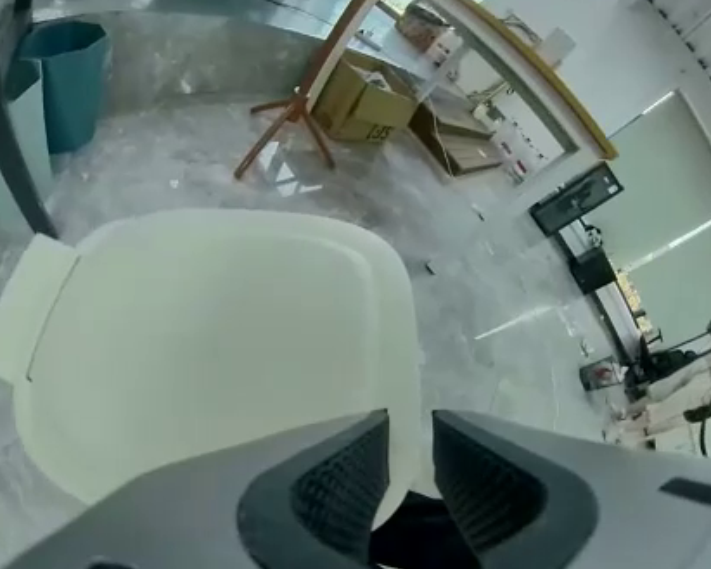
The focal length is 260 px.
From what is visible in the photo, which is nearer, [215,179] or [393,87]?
[215,179]

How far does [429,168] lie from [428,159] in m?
0.11

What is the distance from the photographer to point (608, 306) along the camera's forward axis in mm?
2335

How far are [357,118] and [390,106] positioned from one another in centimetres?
18.7

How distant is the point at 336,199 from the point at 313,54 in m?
0.71

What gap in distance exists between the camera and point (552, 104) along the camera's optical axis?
49.3 centimetres

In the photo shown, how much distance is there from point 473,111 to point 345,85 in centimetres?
239.8

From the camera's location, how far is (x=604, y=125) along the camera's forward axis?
1.82 meters

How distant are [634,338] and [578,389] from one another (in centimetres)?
233.2

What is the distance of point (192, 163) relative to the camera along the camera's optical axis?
27.90 inches

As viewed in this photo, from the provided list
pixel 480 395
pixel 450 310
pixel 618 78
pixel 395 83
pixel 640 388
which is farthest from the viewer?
pixel 640 388

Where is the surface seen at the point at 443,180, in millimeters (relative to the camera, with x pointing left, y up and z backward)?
(-546, 673, -1528)

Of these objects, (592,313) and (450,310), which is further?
(592,313)

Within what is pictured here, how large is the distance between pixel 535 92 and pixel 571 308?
2.14m

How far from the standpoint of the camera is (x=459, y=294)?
41.60 inches

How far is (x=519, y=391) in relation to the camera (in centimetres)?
97.0

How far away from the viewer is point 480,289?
1.17 m

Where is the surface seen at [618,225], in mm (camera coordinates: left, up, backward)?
(-3105, 730, -2107)

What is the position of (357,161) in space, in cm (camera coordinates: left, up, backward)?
(0.6, 55.9, -113.1)

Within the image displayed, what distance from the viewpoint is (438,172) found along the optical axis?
5.058 feet

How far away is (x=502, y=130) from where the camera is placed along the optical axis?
2526 millimetres

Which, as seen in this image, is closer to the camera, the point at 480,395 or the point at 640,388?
the point at 480,395

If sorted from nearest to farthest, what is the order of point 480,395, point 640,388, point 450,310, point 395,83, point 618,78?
1. point 480,395
2. point 450,310
3. point 395,83
4. point 618,78
5. point 640,388
